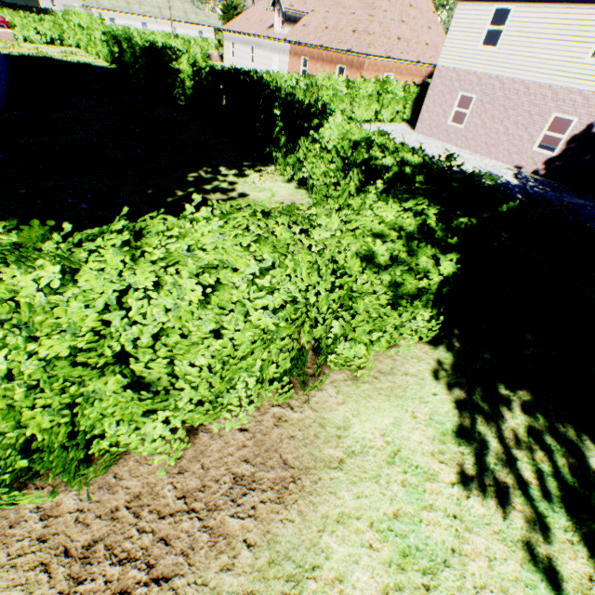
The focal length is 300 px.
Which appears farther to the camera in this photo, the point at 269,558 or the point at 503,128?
the point at 503,128

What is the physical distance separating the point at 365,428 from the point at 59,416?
3247 mm

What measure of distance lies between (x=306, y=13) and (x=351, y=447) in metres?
35.9

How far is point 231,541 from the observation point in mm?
2852

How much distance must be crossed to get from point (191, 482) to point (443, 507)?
2781 mm

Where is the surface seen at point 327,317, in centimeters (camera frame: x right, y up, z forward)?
(31, -21, 308)

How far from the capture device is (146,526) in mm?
2857

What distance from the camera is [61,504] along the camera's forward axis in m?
2.91

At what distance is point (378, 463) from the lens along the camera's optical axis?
3561 mm

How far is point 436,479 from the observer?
3.51 metres

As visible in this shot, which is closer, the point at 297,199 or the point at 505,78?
the point at 297,199

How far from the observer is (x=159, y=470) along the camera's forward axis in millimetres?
3020

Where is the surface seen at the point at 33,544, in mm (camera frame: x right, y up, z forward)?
(-2365, -2215, 2670)

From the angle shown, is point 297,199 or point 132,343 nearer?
point 132,343

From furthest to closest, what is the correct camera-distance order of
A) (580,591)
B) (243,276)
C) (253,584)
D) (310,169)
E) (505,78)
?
(505,78) → (310,169) → (580,591) → (253,584) → (243,276)

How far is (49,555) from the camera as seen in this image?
2629mm

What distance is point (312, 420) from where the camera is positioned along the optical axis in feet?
12.7

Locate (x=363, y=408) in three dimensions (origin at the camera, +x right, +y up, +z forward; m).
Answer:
(0.91, -1.52, 4.08)

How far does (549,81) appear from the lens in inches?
535

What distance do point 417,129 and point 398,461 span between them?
21.4 meters

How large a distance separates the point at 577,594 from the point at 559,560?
251 mm

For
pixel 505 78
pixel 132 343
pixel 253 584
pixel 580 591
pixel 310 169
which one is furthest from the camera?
pixel 505 78

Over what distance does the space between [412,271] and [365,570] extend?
10.0 feet
